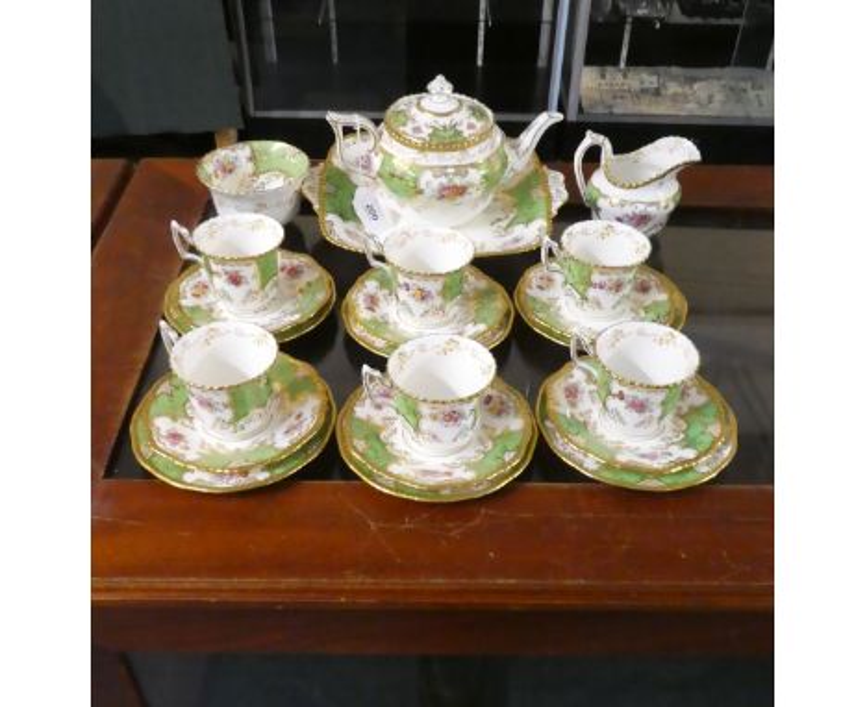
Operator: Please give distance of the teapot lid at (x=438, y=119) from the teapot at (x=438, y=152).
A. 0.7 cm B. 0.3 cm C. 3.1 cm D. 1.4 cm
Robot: C
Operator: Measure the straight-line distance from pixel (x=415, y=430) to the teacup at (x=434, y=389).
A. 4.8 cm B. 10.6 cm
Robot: A
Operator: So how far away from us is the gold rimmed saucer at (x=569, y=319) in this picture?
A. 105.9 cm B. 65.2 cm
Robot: A
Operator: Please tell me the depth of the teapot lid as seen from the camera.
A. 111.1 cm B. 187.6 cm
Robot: A
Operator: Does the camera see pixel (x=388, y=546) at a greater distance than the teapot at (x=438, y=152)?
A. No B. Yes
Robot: A
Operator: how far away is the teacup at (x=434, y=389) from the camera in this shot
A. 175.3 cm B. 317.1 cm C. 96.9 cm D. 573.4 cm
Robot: C
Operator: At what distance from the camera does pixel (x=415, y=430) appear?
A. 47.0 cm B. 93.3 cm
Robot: B
